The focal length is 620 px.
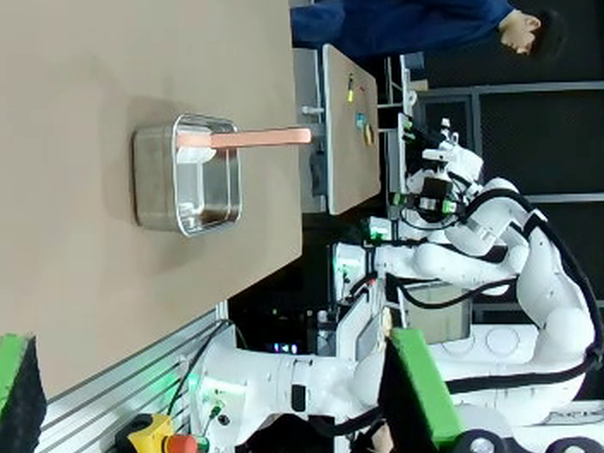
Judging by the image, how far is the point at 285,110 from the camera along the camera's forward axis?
1.168 m

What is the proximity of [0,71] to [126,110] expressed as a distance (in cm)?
19.3

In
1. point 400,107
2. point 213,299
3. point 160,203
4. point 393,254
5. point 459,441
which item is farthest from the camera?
point 400,107

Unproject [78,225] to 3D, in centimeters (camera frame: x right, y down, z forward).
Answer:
(-19.9, 0.1, 53.2)

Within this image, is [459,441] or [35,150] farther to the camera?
[35,150]

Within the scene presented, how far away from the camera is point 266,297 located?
7.207ft

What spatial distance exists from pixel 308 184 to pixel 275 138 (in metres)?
1.456

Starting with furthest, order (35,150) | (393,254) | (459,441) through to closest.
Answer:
(393,254), (35,150), (459,441)

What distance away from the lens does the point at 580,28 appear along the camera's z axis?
4.101 m

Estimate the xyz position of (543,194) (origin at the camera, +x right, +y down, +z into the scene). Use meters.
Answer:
(1.802, -0.207, 4.420)

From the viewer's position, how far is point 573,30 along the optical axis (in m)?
4.119

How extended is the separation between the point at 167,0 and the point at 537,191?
4193mm

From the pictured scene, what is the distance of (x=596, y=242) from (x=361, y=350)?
2.647 m

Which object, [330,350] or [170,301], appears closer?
[170,301]

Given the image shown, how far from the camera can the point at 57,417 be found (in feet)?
2.351

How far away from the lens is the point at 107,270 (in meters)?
0.578

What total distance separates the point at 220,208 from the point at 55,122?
0.302 metres

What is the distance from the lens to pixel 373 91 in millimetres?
3056

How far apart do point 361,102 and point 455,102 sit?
2024 mm

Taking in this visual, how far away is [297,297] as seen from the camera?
2.139 m

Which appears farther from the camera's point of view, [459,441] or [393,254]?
[393,254]

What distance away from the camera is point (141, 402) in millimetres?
928

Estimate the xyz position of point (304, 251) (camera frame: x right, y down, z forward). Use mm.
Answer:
(10, 86, 2151)
